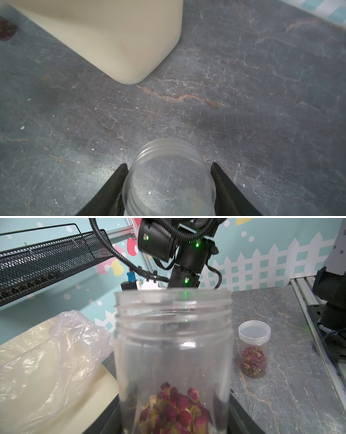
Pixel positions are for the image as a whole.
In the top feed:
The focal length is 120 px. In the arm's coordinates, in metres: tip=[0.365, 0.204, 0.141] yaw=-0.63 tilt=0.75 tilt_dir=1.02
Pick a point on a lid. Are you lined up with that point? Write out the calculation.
Lid: at (168, 187)
Spot straight below the gripper: (171, 173)
Error right in the image ≈ -0.001 m
Error up in the image ≈ -0.004 m
Image right, in the arm's axes = (cos(yaw), sin(yaw)) = (cos(-0.63), sin(-0.63)) = (0.808, -0.589)
Image up, in the arm's axes = (-sin(yaw), cos(yaw)) = (0.589, 0.808)
Move = error right · image right + error up · image up = -0.001 · (0.808, -0.589) + (-0.004) · (0.589, 0.808) = (-0.003, -0.003) m
New position = tip + move = (0.365, 0.204) + (-0.003, -0.003) = (0.362, 0.201) m
Distance to move = √((-0.003)² + (-0.003)²) = 0.004 m
Lined up (within 0.02 m)? 0.004 < 0.02, so yes
